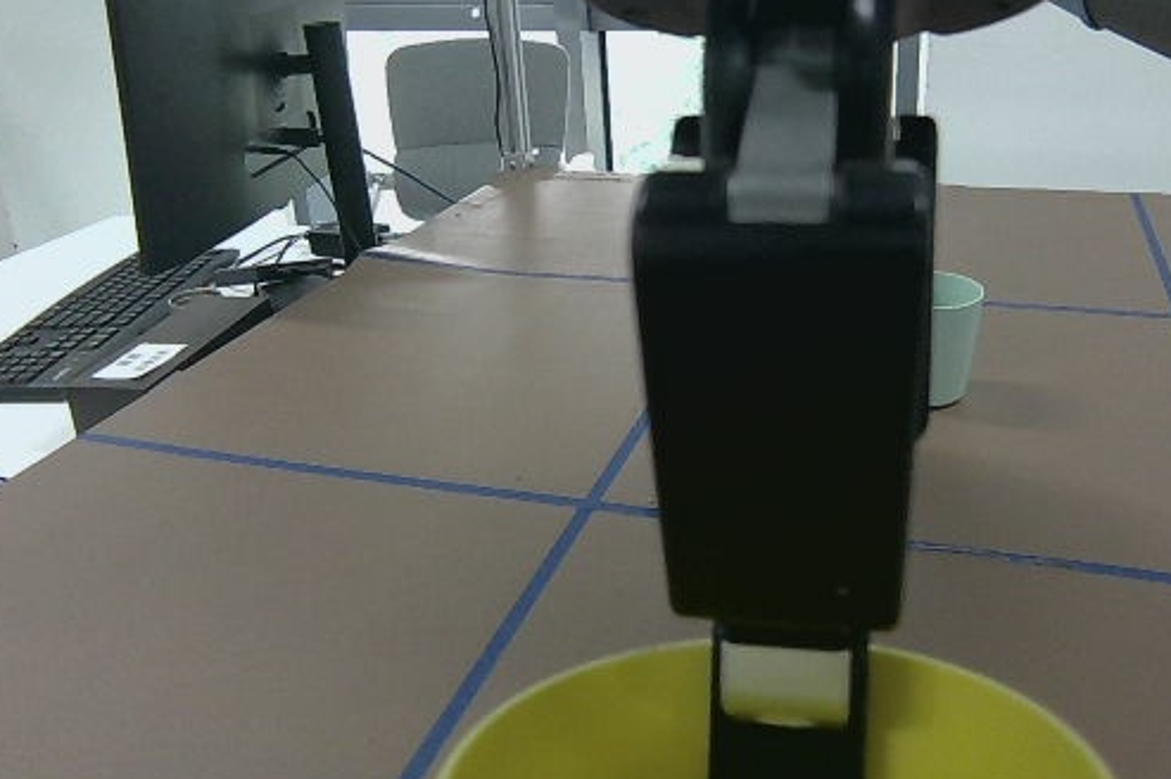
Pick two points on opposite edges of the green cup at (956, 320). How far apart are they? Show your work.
Real size ~ 9.4 cm
Endpoints: (951, 401), (960, 275)
Apparent size = sqrt((960 - 951)**2 + (401 - 275)**2) = 126 px
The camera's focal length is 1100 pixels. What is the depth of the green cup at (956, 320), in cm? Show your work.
Distance = focal length * real size / apparent size = 1100 * 9.4 / 126 = 82.1 cm
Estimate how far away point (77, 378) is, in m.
0.995
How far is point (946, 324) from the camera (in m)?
0.784
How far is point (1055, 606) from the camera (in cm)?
59.4
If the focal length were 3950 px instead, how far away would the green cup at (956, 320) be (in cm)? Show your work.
Distance = focal length * real size / apparent size = 3950 * 9.4 / 126 = 294.7 cm
